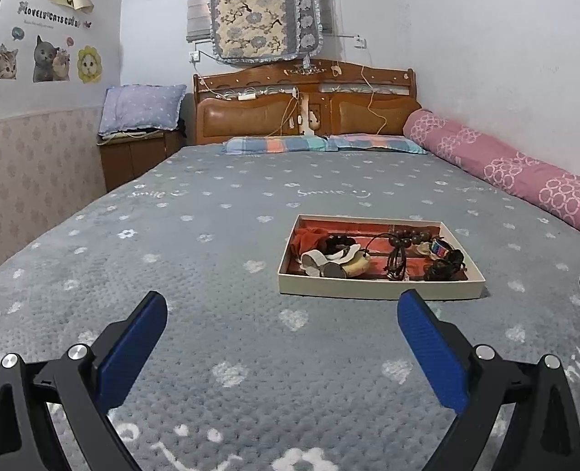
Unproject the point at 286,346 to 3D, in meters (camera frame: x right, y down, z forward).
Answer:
(-0.004, 0.134, 0.320)

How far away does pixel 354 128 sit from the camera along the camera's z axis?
1.921 m

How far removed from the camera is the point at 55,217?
1.271 meters

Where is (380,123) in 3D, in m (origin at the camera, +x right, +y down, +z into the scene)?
(0.681, -0.819, 1.899)

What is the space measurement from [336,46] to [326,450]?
92.80 inches

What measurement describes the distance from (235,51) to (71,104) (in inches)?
49.84

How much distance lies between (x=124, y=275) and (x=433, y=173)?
1.232 meters

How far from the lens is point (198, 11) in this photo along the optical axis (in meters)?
1.620

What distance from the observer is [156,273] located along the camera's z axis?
0.448m

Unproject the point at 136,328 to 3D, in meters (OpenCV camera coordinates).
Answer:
(-0.053, 0.033, 0.084)

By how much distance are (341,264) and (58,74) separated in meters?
1.970

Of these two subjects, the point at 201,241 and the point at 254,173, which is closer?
the point at 201,241

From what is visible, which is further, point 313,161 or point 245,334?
point 313,161

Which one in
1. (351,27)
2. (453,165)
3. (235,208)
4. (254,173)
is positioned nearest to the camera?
(235,208)

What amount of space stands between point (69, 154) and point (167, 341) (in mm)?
1786

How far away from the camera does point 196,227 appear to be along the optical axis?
62.7 centimetres

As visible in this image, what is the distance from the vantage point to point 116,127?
5.443 ft

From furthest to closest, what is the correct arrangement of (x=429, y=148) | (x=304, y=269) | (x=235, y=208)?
1. (x=429, y=148)
2. (x=235, y=208)
3. (x=304, y=269)

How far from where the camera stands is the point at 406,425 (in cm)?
20.3

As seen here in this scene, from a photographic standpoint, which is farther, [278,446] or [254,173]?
[254,173]

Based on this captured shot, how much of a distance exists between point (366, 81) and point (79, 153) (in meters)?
2.204

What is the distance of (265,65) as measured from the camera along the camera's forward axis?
1864 mm

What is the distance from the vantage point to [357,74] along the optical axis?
6.217ft
